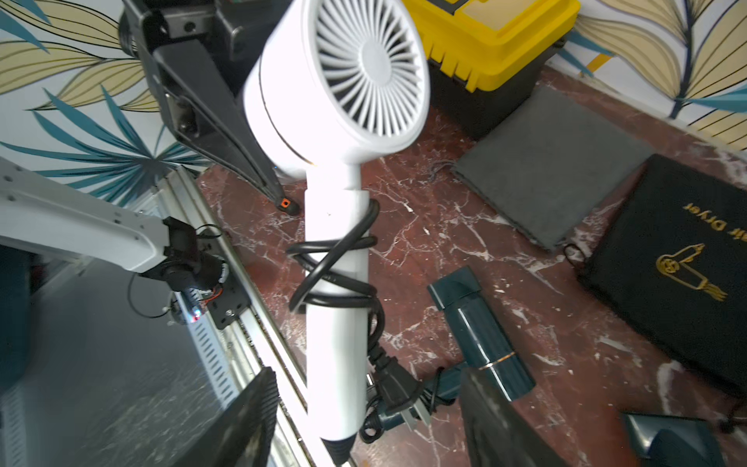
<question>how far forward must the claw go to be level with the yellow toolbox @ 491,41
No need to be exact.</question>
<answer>0.35 m</answer>
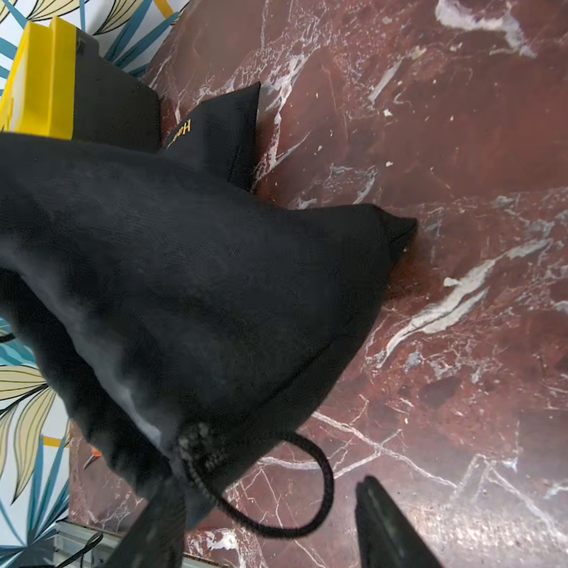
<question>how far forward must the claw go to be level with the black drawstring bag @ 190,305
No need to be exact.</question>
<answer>0.05 m</answer>
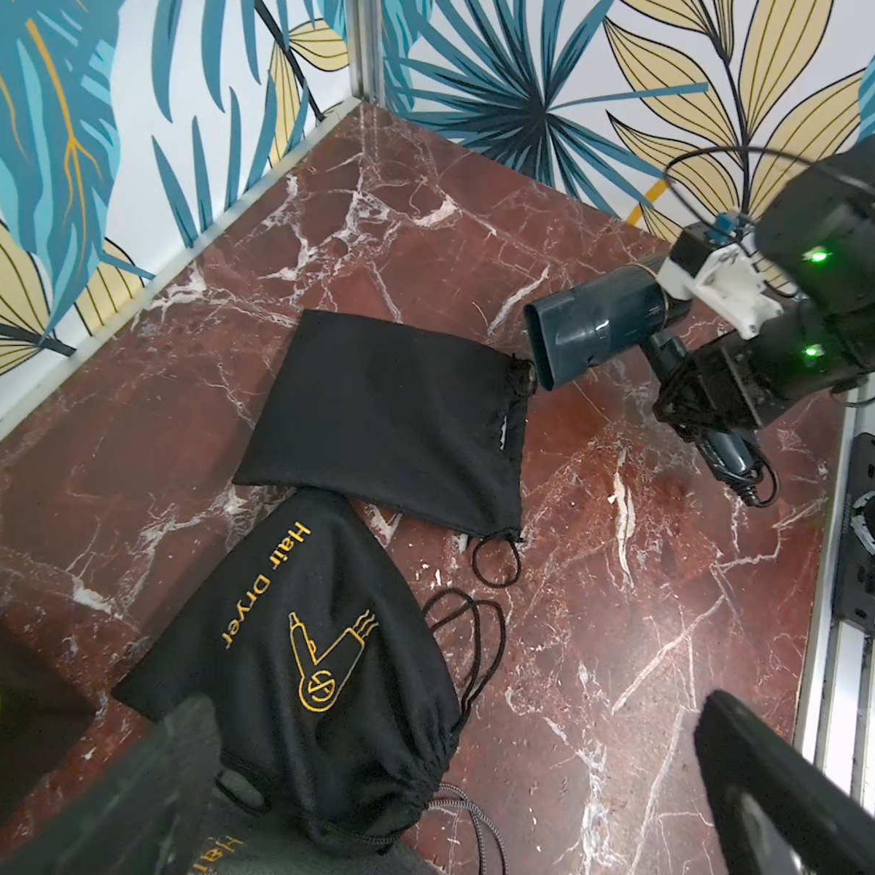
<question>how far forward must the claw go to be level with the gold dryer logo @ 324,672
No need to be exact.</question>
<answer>0.17 m</answer>
